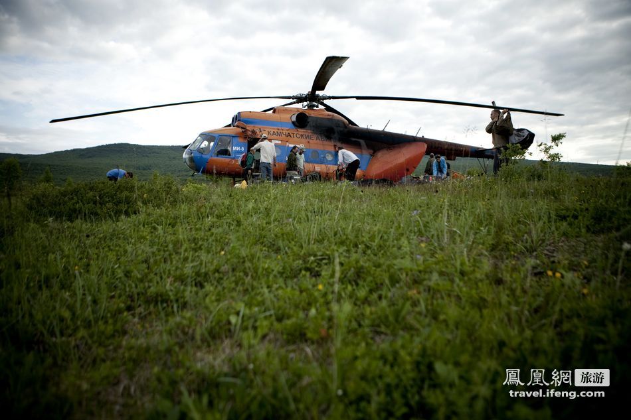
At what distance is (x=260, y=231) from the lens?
405 cm

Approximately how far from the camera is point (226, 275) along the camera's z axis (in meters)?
3.01

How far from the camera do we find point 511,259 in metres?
3.03

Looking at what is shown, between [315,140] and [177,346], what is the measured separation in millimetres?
10903

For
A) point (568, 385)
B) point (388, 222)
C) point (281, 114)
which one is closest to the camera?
point (568, 385)

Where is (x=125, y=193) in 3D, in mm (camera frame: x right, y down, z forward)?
(-4269, -374, 6023)

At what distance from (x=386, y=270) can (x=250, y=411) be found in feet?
5.85

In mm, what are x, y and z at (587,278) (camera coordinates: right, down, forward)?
(2680, 674, 2637)

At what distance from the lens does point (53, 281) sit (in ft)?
9.65

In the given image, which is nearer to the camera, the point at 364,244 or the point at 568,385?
the point at 568,385

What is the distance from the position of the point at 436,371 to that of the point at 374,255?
1.62 metres

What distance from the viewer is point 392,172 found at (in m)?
12.9

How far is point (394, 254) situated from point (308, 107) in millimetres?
10180

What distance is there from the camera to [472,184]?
7047 mm

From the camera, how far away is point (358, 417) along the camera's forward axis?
4.86 ft

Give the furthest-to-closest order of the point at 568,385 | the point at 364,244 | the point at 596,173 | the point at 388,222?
the point at 596,173
the point at 388,222
the point at 364,244
the point at 568,385

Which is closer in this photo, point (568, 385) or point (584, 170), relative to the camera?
point (568, 385)

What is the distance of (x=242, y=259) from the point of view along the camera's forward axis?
10.8 feet

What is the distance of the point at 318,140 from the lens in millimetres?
12125

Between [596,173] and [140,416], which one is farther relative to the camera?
[596,173]

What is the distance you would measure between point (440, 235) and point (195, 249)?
130 inches

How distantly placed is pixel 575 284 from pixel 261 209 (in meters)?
4.41

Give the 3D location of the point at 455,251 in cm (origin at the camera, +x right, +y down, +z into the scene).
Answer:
(159, 47, 304)
